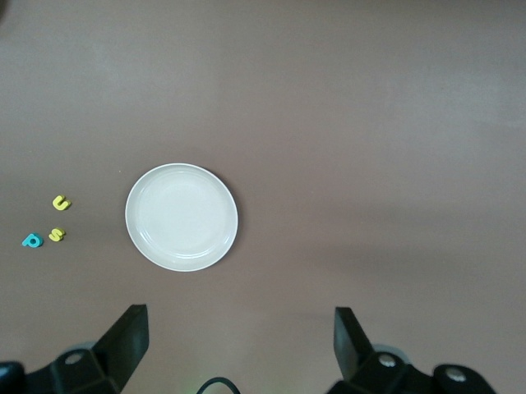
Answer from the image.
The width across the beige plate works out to 20.0 centimeters.
